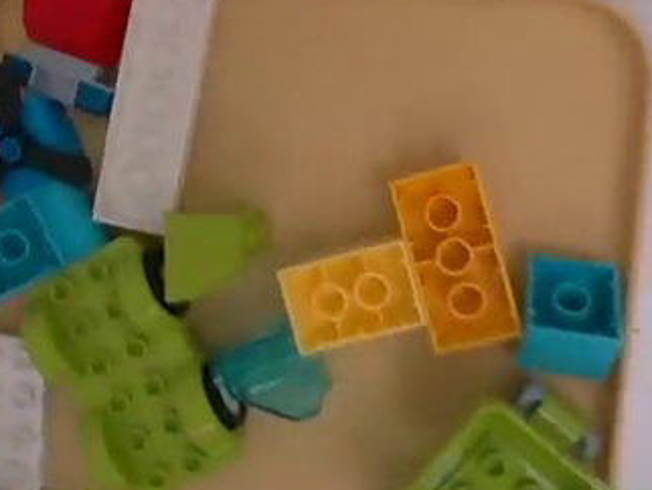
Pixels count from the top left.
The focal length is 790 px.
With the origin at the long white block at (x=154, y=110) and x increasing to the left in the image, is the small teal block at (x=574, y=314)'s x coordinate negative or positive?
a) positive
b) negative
b
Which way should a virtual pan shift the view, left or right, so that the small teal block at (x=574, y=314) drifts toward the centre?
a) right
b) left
a
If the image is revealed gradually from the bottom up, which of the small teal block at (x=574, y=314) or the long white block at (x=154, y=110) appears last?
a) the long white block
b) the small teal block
a
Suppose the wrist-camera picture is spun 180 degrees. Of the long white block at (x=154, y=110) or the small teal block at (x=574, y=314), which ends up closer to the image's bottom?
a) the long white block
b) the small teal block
a
